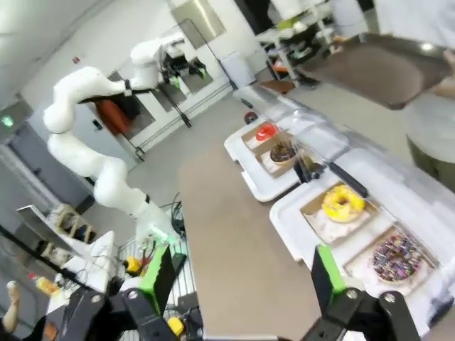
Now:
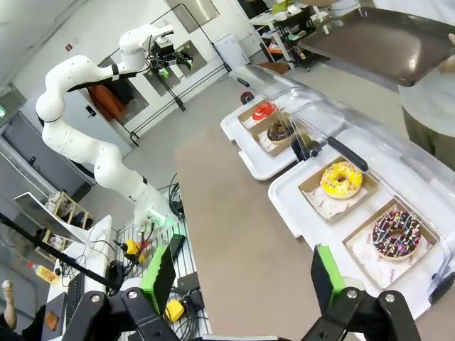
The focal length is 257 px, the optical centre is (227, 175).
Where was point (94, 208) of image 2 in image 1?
[97, 222]
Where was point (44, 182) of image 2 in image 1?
[48, 193]
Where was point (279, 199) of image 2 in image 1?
[281, 221]
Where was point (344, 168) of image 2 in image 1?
[346, 191]
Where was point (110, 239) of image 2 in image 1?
[112, 254]
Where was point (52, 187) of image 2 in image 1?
[56, 198]
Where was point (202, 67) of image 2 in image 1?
[208, 85]
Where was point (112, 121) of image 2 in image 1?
[118, 136]
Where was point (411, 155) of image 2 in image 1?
[413, 177]
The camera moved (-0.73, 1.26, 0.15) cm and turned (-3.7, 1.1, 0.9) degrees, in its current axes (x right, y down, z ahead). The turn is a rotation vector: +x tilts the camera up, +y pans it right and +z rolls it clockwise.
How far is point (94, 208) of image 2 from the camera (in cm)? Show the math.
In image 1: (97, 222)
Lens distortion: too large to triangulate
Estimated depth ≈ 340.1 cm
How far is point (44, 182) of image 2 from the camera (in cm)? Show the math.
In image 1: (48, 193)
Lens distortion: too large to triangulate
Estimated depth ≈ 363.8 cm
